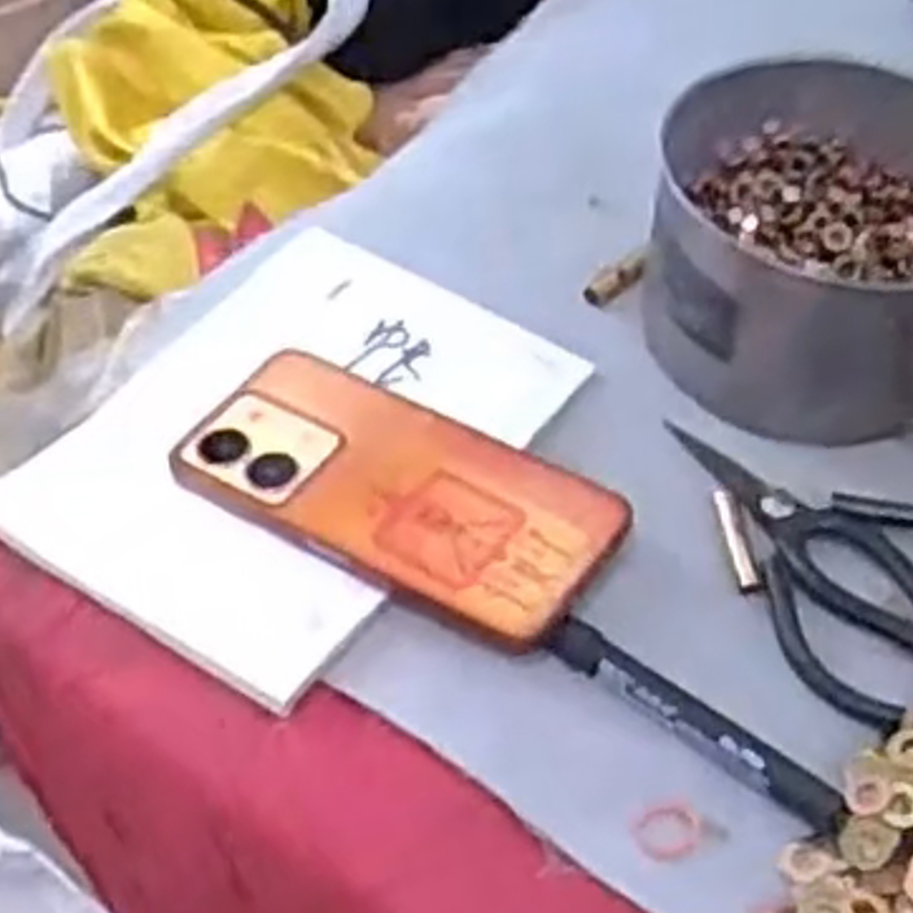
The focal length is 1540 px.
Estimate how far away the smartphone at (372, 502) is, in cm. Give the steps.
Edge pixels: (215, 406), (589, 586)
Physical size parallel to the image plane: about 15.8 cm
Size in pixels = sqrt((589 - 215)^2 + (586 - 406)^2) = 415 px
Depth = focal length * physical size / size in pixels = 1540 * 15.8 / 415 = 58.6 cm
